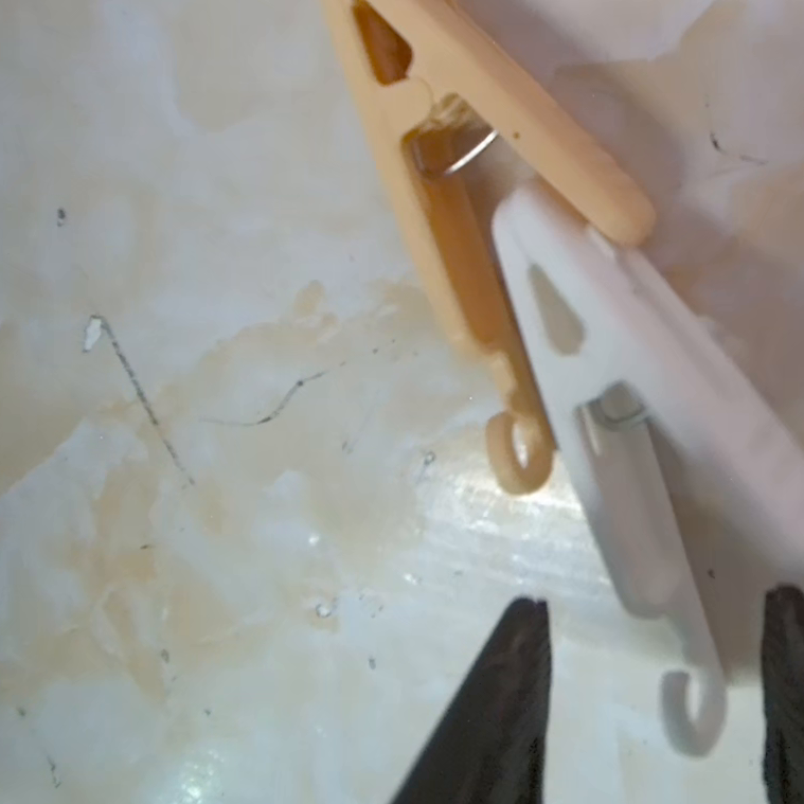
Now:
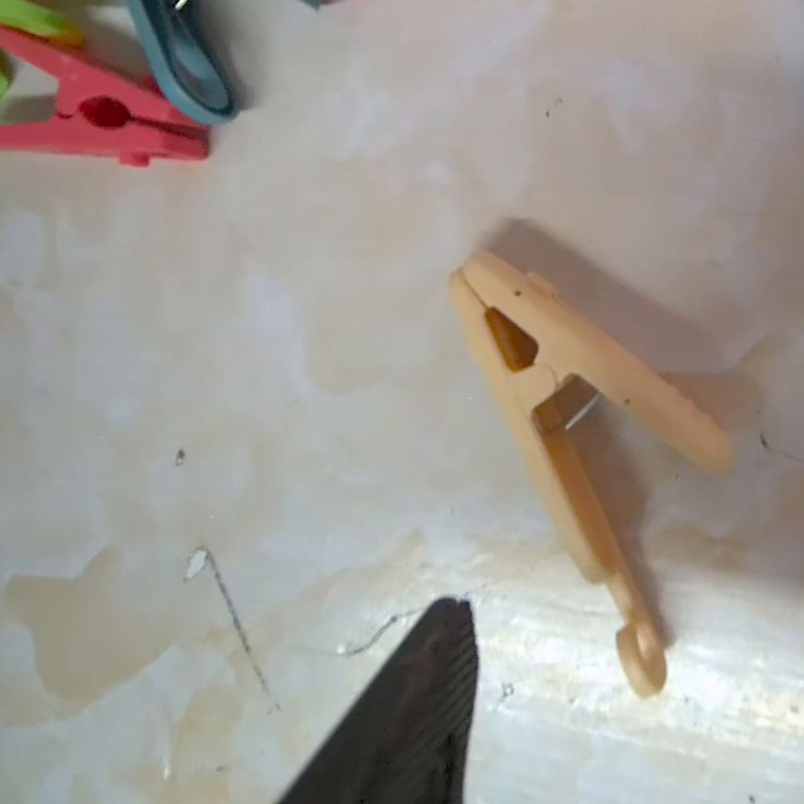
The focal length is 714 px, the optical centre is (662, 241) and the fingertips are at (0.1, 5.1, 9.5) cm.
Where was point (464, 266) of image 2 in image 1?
out of view
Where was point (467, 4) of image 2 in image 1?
out of view
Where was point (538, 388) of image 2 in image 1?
[411, 108]
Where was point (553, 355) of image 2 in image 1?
[430, 67]
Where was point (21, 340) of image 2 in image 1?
out of view
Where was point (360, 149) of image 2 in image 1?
out of view
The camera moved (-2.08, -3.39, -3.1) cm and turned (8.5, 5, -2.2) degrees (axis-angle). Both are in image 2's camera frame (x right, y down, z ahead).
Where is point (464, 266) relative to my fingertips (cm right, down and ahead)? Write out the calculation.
In image 1: out of view, so can't triangulate
Depth: about 14.3 cm
Right of the camera = (x - centre x) * depth / focal length = (464 - 662) * 14.3 / 714 = -4.0 cm
Down from the camera = (y - centre y) * depth / focal length = (266 - 241) * 14.3 / 714 = 0.5 cm
From the fingertips = (right, down, depth) - fingertips = (-4.0, 0.5, 14.3) - (0.1, 5.1, 9.5) = (-4.1, -4.6, 4.8) cm
Would the fingertips close on that exact spot? no
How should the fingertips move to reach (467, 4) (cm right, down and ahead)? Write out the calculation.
In image 1: out of view, so can't triangulate
Depth: about 15.2 cm
Right of the camera: about -4.1 cm
Down from the camera: about -4.7 cm
From the fingertips = (right, down, depth) - fingertips = (-4.1, -4.7, 15.2) - (0.1, 5.1, 9.5) = (-4.2, -9.8, 5.7) cm
Would the fingertips close on that exact spot? no
